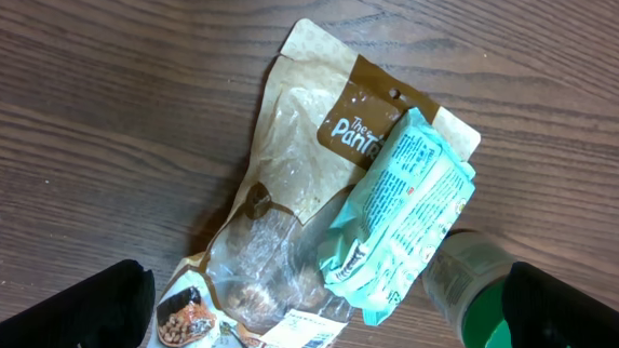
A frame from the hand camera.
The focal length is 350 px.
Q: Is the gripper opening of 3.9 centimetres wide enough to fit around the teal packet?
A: nope
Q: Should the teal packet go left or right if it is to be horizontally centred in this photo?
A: left
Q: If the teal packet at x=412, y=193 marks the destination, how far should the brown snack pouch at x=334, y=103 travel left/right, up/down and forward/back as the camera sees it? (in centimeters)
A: right 4.8 centimetres, down 5.5 centimetres, forward 0.2 centimetres
